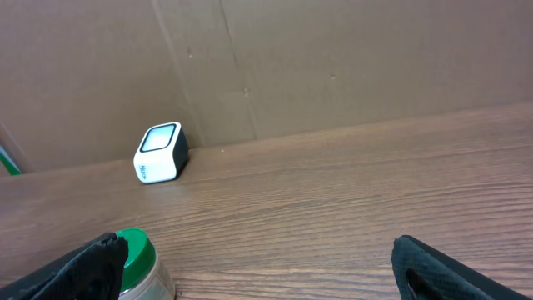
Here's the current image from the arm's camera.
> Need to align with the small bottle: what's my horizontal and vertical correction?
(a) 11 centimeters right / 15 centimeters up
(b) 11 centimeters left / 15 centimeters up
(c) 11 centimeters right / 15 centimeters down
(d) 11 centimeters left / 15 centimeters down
d
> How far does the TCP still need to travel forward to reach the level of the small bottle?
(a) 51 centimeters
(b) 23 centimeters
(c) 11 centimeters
c
